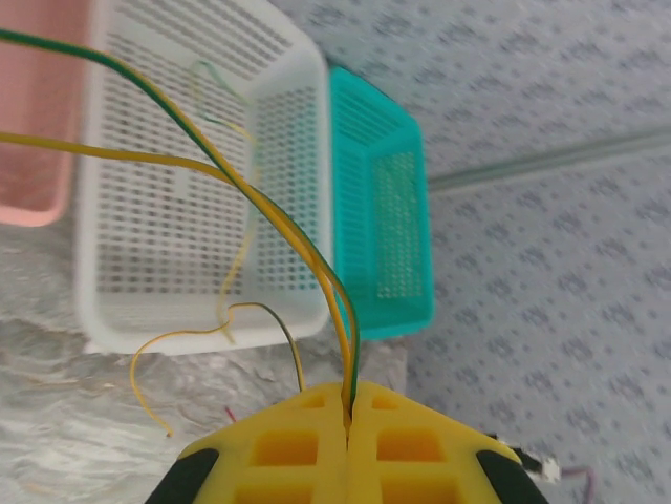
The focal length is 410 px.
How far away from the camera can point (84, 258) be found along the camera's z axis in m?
0.27

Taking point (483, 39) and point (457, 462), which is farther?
point (483, 39)

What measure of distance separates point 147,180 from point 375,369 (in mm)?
489

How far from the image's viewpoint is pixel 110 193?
1.251ft

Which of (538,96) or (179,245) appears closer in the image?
(179,245)

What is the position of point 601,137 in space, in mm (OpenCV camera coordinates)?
(476, -211, 743)

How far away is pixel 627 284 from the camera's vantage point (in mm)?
689

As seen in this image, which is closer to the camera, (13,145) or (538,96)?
(13,145)

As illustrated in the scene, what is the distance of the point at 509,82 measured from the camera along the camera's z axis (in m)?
0.63

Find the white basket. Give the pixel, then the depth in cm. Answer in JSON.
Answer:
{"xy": [304, 147], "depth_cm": 50.0}

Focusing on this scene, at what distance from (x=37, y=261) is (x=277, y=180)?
0.864 ft

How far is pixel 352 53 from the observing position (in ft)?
1.95

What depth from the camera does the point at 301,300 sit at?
1.545ft

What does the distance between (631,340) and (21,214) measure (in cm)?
80.9

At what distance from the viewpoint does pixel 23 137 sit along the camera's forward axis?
0.32 metres

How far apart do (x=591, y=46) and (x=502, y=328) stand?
0.49m

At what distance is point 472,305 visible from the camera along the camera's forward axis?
837mm

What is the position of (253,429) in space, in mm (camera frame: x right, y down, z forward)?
(-15, 30, 70)
